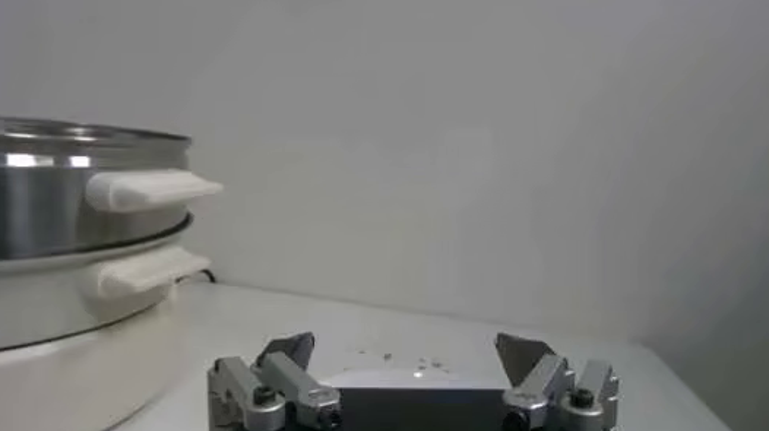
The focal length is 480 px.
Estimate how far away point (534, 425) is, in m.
0.147
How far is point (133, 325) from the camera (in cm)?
36.1
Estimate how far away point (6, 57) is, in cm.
71.1
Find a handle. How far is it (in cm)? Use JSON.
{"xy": [126, 192], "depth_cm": 29.8}
